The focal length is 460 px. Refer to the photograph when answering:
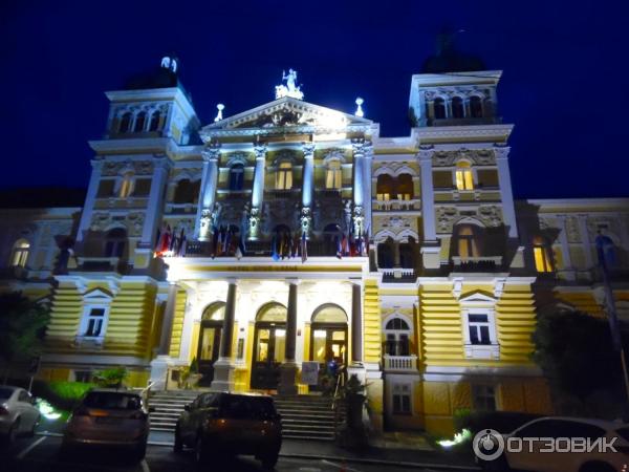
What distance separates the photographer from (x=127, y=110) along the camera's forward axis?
31.0 m

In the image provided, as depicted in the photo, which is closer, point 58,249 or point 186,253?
point 186,253

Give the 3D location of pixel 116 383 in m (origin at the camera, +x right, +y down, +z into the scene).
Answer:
(-8.81, 6.56, 20.53)

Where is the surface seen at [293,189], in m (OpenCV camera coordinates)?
(-1.27, -2.77, 27.33)

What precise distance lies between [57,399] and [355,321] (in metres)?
13.6

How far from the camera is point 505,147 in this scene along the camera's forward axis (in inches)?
1035

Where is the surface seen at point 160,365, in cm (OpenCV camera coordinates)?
(-742, 625, 2225)

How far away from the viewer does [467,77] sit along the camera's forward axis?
2819cm

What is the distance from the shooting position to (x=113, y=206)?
28.4 meters

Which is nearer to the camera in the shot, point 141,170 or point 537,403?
point 537,403

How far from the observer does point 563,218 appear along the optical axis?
26.5 m

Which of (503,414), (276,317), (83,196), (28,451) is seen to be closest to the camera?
(28,451)

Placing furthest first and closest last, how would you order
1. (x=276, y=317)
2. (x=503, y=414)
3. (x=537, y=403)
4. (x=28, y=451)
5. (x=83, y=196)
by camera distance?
(x=83, y=196), (x=276, y=317), (x=537, y=403), (x=503, y=414), (x=28, y=451)

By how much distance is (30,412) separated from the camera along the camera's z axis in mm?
13539

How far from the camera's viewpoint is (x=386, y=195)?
2723cm

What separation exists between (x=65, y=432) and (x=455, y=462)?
10.7m

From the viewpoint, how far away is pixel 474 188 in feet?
85.5

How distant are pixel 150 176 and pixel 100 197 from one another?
11.1ft

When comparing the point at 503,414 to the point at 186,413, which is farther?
the point at 503,414

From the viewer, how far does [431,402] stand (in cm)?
2209

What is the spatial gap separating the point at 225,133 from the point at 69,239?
1166 cm

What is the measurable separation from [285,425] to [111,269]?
1396cm

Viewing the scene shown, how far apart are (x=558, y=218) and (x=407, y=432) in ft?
49.0
